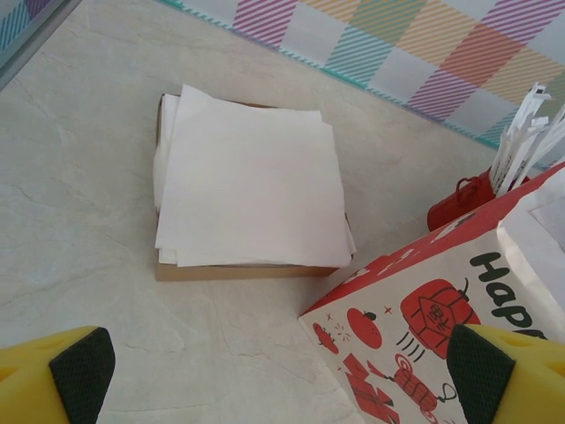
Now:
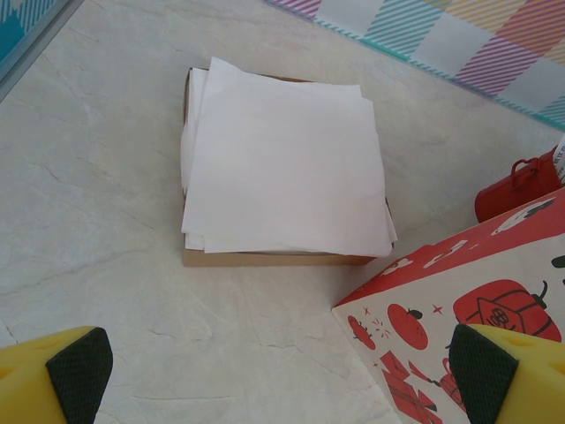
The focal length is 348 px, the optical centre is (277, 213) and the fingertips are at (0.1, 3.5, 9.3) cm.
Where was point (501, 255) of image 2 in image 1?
[434, 259]
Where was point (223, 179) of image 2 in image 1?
[195, 197]
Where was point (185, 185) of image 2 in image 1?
[158, 203]
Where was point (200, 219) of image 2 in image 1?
[173, 235]
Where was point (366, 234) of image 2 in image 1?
[328, 247]
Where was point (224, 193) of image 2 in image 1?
[196, 210]
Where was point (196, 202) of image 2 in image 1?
[169, 219]
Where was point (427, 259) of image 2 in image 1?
[381, 267]
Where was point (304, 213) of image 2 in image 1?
[270, 228]
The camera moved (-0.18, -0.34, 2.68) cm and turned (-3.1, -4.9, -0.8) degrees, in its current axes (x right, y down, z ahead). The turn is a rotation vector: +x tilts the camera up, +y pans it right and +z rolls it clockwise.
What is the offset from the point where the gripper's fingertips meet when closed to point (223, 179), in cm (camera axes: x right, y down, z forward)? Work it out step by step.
Same point in image 1: (195, 197)
Lens distortion: small
With the camera's turn undone = (195, 197) rotated by (3.1, 4.9, 0.8) degrees = (226, 178)
Disparity in x = 226 - 223 = 3 px, too small to triangulate
Estimated depth ≈ 32.4 cm
Right of the camera = (x - centre x) * depth / focal length = (223 - 277) * 32.4 / 348 = -5.0 cm
Down from the camera = (y - centre y) * depth / focal length = (179 - 213) * 32.4 / 348 = -3.2 cm
From the fingertips = (right, down, depth) - fingertips = (-5.0, -3.2, 32.4) - (0.1, 3.5, 9.3) = (-5.1, -6.7, 23.1) cm
If I closed now, would that point be between the fingertips? no
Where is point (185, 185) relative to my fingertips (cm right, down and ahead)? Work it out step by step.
Same point in image 1: (158, 203)
Lens distortion: small
With the camera's turn undone = (158, 203) rotated by (3.1, 4.9, 0.8) degrees = (190, 183)
Disparity in x = 190 - 185 = 5 px, too small to triangulate
Estimated depth ≈ 32.1 cm
Right of the camera = (x - centre x) * depth / focal length = (185 - 277) * 32.1 / 348 = -8.5 cm
Down from the camera = (y - centre y) * depth / focal length = (185 - 213) * 32.1 / 348 = -2.6 cm
From the fingertips = (right, down, depth) - fingertips = (-8.5, -2.6, 32.1) - (0.1, 3.5, 9.3) = (-8.6, -6.1, 22.8) cm
If I closed now, would that point be between the fingertips? no
